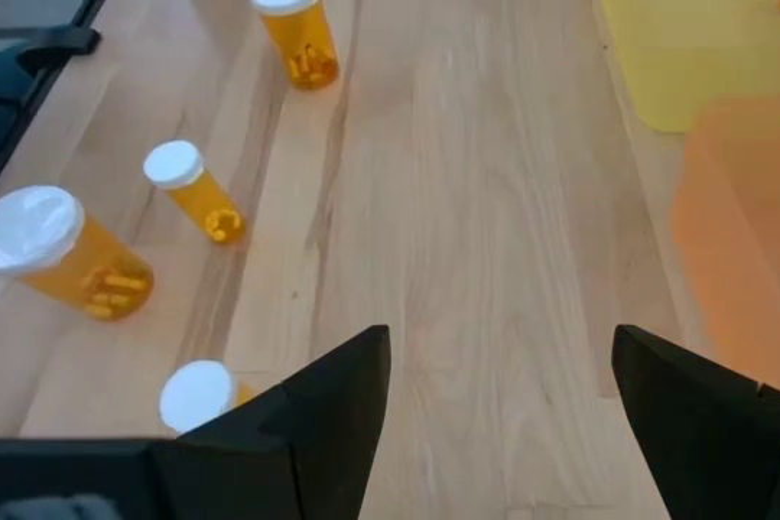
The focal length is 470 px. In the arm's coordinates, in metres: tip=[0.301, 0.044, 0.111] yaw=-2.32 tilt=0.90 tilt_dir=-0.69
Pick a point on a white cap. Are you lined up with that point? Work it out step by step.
White cap: pixel (38, 214)
Where the gripper would land if it went straight down: (498, 441)
Offset right in the picture ≈ -0.203 m
Offset up in the picture ≈ 0.087 m
Picture right, in the arm's axes = (cos(yaw), sin(yaw)) = (cos(-2.32), sin(-2.32)) = (-0.681, -0.732)
Picture up, in the arm's axes = (-sin(yaw), cos(yaw)) = (0.732, -0.681)
Move = offset right × picture right + offset up × picture up = -0.203 × (-0.681, -0.732) + 0.087 × (0.732, -0.681) = (0.202, 0.089) m
New position = tip + move = (0.301, 0.044) + (0.202, 0.089) = (0.503, 0.133) m
Length of the move = √(0.202² + 0.089²) = 0.221 m
Lined up (within 0.02 m)? 0.221 ≥ 0.02, so no
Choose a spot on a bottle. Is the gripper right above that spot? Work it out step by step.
Bottle: pixel (57, 252)
Where the gripper would land if it went straight down: (498, 441)
Offset right in the picture ≈ -0.190 m
Offset up in the picture ≈ 0.069 m
Picture right, in the arm's axes = (cos(yaw), sin(yaw)) = (cos(-2.32), sin(-2.32)) = (-0.681, -0.732)
Picture up, in the arm's axes = (-sin(yaw), cos(yaw)) = (0.732, -0.681)
Move = offset right × picture right + offset up × picture up = -0.190 × (-0.681, -0.732) + 0.069 × (0.732, -0.681) = (0.180, 0.092) m
New position = tip + move = (0.301, 0.044) + (0.180, 0.092) = (0.481, 0.136) m
Length of the move = √(0.180² + 0.092²) = 0.202 m
Lined up (within 0.02 m)? 0.202 ≥ 0.02, so no
